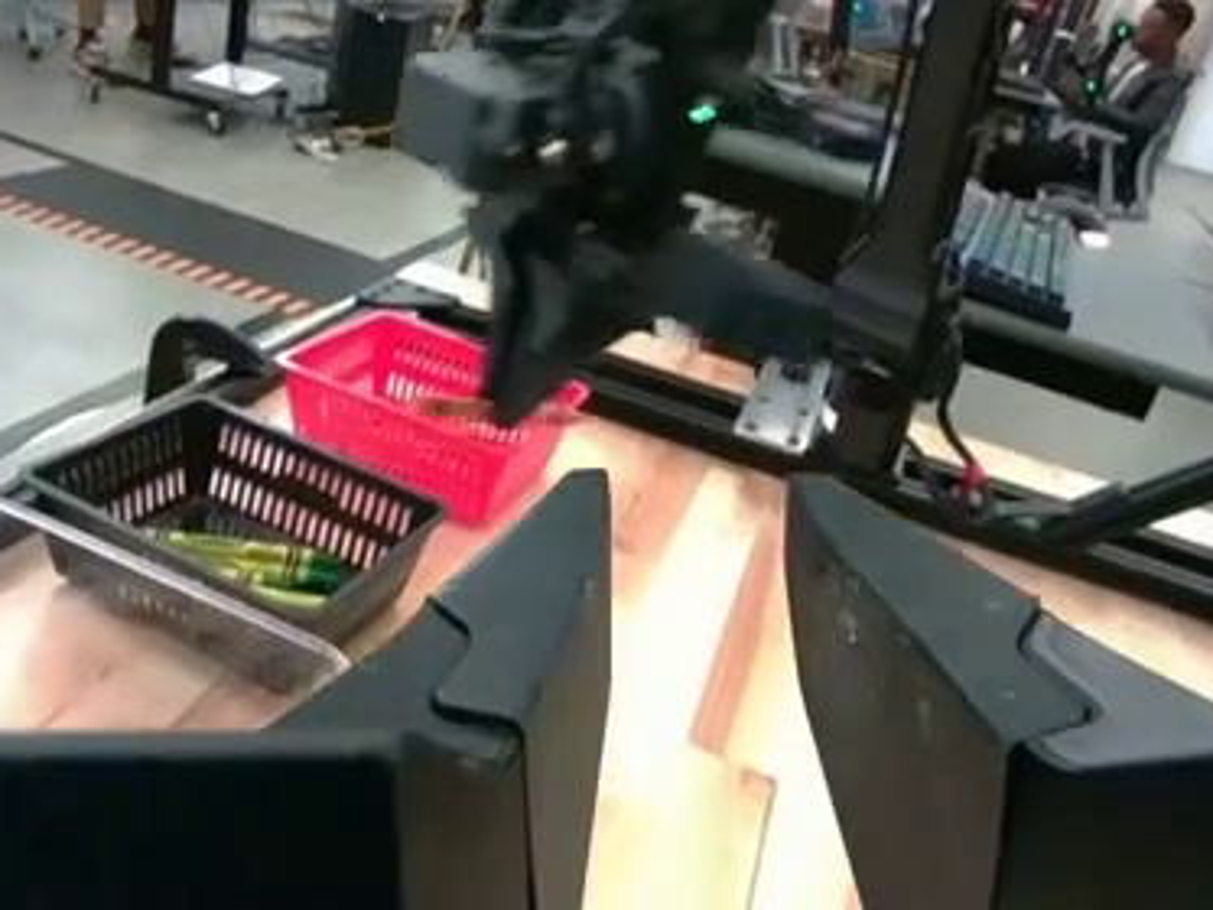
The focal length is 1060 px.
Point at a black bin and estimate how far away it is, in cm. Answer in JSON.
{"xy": [196, 469], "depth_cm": 53.6}
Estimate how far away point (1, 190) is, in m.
3.159
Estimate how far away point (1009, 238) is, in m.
1.130
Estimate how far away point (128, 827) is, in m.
0.035
